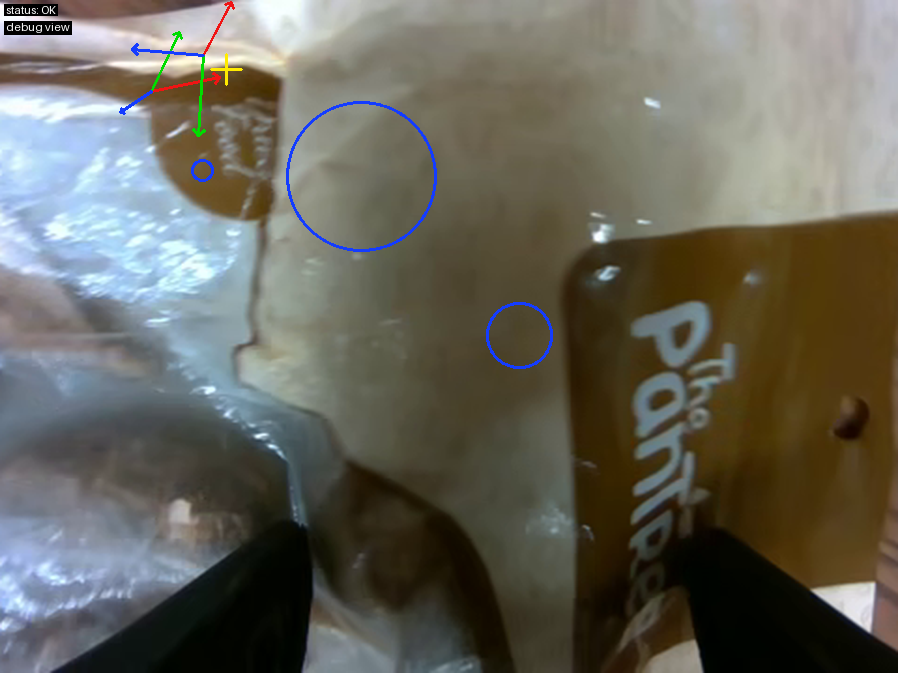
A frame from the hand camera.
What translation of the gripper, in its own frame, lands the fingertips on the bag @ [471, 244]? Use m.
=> 0.005 m left / 0.046 m up / 0.015 m forward
